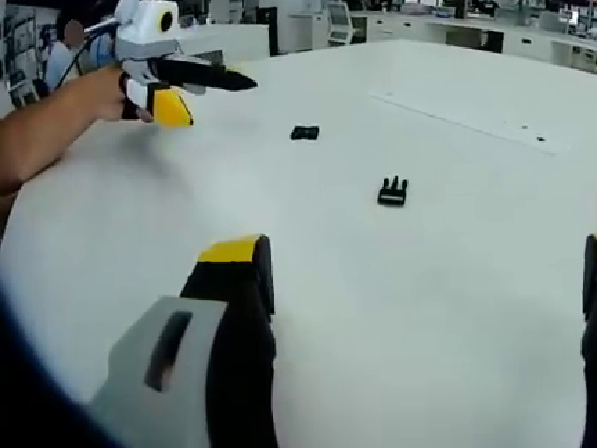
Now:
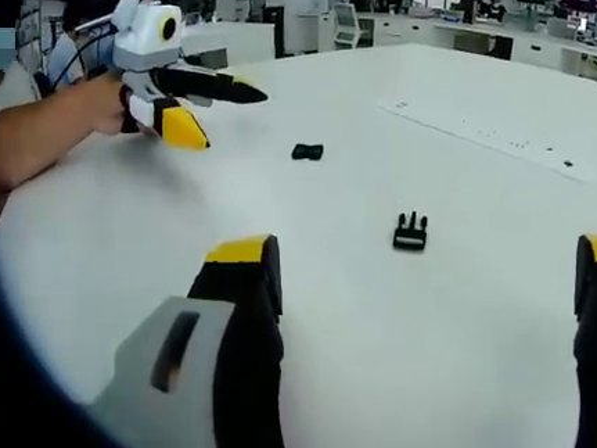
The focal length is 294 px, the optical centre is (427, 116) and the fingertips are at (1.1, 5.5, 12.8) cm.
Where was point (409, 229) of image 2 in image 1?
[391, 189]
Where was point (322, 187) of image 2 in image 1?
[316, 167]
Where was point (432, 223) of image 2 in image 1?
[413, 185]
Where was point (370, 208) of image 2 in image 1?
[361, 184]
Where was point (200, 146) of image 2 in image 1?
[185, 123]
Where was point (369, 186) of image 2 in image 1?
[358, 160]
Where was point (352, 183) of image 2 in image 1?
[343, 159]
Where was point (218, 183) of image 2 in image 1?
[215, 174]
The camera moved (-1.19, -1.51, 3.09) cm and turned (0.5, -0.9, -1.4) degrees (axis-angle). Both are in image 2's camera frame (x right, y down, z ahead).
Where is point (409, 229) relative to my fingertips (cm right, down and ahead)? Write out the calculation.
Match in image 1: (391, 189)
Lens distortion: too large to triangulate
Estimated depth ≈ 17.6 cm
Right of the camera ≈ -1.1 cm
Down from the camera ≈ 7.2 cm
Offset = (right, down, depth) - fingertips = (-1.1, 7.2, 17.6) - (1.1, 5.5, 12.8) = (-2.2, 1.7, 4.8) cm
Between the fingers? no
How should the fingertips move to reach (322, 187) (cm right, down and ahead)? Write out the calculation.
Match in image 1: (316, 167)
Lens distortion: too large to triangulate
Estimated depth ≈ 21.7 cm
Right of the camera ≈ -8.3 cm
Down from the camera ≈ 5.7 cm
Offset = (right, down, depth) - fingertips = (-8.3, 5.7, 21.7) - (1.1, 5.5, 12.8) = (-9.4, 0.2, 8.9) cm
Between the fingers? no
